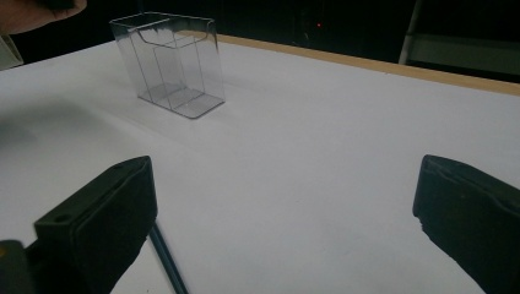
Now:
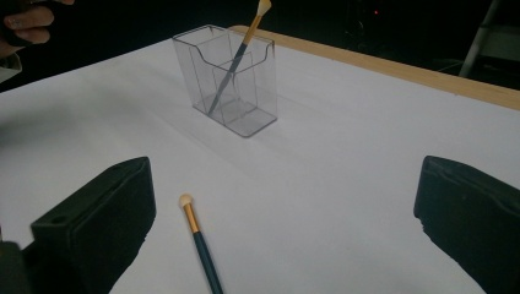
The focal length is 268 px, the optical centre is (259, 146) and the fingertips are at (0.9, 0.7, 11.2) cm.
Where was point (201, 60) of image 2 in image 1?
[141, 41]
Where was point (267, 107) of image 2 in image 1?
[215, 92]
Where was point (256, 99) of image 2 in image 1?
[203, 87]
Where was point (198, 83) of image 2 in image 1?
[142, 73]
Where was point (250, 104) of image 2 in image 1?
[197, 91]
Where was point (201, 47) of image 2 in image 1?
[141, 29]
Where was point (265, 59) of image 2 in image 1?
[207, 36]
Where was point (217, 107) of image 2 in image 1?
[164, 96]
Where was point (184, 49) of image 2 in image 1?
[123, 32]
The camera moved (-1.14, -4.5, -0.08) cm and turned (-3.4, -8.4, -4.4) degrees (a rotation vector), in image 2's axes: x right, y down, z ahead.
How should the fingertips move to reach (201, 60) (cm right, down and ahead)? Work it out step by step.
Same point in image 1: (141, 41)
Lens distortion: small
Corrected for the turn = (141, 41) rotated by (3.4, 8.4, 4.4) degrees = (192, 21)
Parallax in y = 21 - 60 = -39 px
Pixels from centre = 21 - 146 = -125 px
Depth = (focal length * move down - pixels from centre * move ahead) / parallax = (268 * (-4.5) - (-125) * (-0.08)) / (-39) = (-1206 - 10) / (-39) = -1216 / (-39) = 31.2 cm
Right of the camera = (x - centre x) * depth / focal length = (201 - 259) * 31.2 / 268 = -6.8 cm
Down from the camera = (y - centre y) * depth / focal length = (60 - 146) * 31.2 / 268 = -10.0 cm
From the fingertips = (right, down, depth) - fingertips = (-6.8, -10.0, 31.2) - (0.9, 0.7, 11.2) = (-7.7, -10.7, 20.0) cm
Would the fingertips close on that exact spot? no
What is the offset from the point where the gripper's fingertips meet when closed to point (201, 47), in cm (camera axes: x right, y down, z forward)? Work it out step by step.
Same point in image 1: (141, 29)
Lens distortion: small
Corrected for the turn = (141, 29) rotated by (3.4, 8.4, 4.4) degrees = (192, 9)
Parallax in y = 9 - 47 = -38 px
Pixels from centre = 9 - 146 = -137 px
Depth = (focal length * move down - pixels from centre * move ahead) / parallax = (268 * (-4.5) - (-137) * (-0.08)) / (-38) = (-1206 - 10.96) / (-38) = -1216.96 / (-38) = 32.0 cm
Right of the camera: about -7.0 cm
Down from the camera: about -12.0 cm
From the fingertips = (right, down, depth) - fingertips = (-7.0, -12.0, 32.0) - (0.9, 0.7, 11.2) = (-7.9, -12.7, 20.8) cm
Would the fingertips close on that exact spot? no
